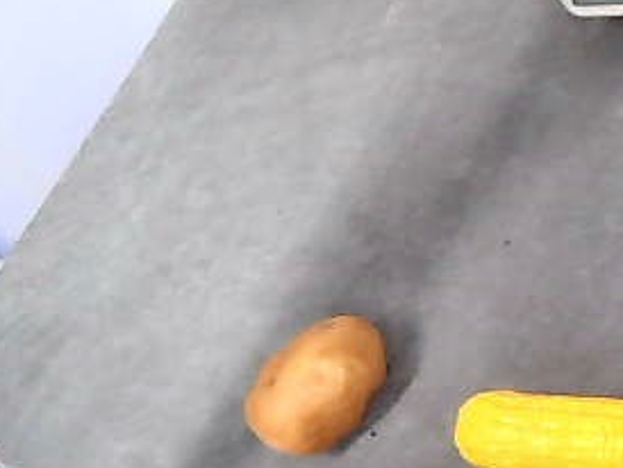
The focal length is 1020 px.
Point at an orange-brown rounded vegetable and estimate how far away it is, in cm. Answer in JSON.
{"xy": [319, 382], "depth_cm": 57.4}
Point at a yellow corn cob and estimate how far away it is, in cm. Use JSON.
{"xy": [526, 437], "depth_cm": 48.9}
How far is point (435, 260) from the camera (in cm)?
64.0
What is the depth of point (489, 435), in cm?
50.0
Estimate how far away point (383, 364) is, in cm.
59.5
